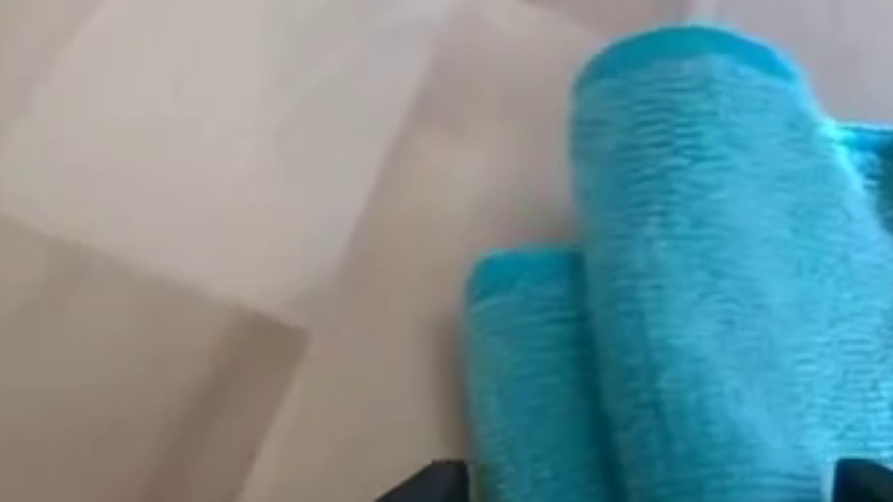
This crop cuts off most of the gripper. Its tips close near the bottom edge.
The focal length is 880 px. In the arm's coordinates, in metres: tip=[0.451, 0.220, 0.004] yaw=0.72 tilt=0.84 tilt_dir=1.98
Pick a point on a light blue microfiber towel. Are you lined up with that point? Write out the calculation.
Light blue microfiber towel: pixel (713, 349)
Going straight down, the gripper lands at: (652, 497)
Error right in the image: about 0.007 m
Error up in the image: about 0.019 m
Image right, in the arm's axes = (cos(yaw), sin(yaw)) = (cos(0.72), sin(0.72)) = (0.752, 0.659)
Image up, in the arm's axes = (-sin(yaw), cos(yaw)) = (-0.659, 0.752)
Move = error right * image right + error up * image up = 0.007 * (0.752, 0.659) + 0.019 * (-0.659, 0.752) = (-0.007, 0.019) m
Target = tip + move = (0.451, 0.220) + (-0.007, 0.019) = (0.444, 0.239) m
Distance to move = sqrt((-0.007)^2 + 0.019^2) = 0.02025 m
Lined up (within 0.02 m)? 0.02025 >= 0.02, so no
